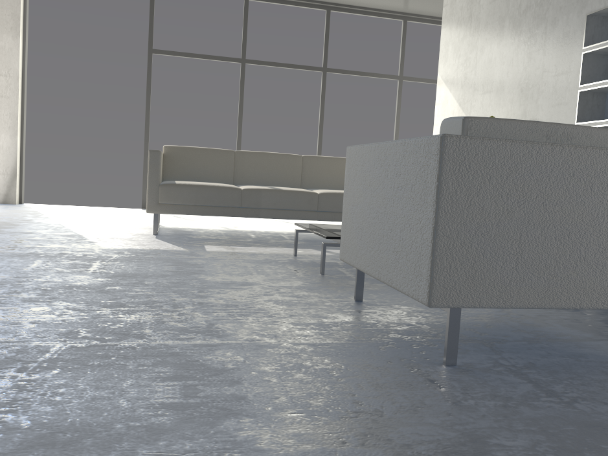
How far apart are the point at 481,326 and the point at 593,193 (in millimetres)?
622

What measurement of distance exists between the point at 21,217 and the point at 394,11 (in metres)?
4.70

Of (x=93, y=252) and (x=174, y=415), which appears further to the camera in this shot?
(x=93, y=252)

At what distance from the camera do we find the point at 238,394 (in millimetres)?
1213

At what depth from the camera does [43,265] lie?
2.56 meters

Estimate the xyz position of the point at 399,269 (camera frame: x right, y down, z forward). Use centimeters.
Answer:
(27, 12, 163)

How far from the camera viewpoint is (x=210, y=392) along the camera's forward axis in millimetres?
1213

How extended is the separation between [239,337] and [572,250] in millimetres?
938

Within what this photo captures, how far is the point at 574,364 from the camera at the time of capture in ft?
5.16

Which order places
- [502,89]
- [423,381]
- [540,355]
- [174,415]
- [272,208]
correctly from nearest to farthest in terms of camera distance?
1. [174,415]
2. [423,381]
3. [540,355]
4. [272,208]
5. [502,89]

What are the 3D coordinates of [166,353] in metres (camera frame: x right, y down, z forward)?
(-0.35, 0.32, 1.45)

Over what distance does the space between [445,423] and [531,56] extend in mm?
3973

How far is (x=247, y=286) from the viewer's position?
238 cm

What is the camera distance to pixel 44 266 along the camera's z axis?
2.55m

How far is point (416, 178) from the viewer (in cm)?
155

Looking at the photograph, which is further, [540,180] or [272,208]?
[272,208]

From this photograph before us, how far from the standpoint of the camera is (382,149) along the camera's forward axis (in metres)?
1.80

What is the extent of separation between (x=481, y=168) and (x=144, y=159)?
5.45 meters

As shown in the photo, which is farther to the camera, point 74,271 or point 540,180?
point 74,271

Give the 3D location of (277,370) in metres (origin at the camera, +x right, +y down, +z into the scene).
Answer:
(-0.06, 0.34, 1.38)

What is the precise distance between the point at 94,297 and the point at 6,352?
632 mm

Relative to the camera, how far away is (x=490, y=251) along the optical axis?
4.83 ft

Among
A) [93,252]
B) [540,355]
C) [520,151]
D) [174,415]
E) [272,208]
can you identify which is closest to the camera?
[174,415]
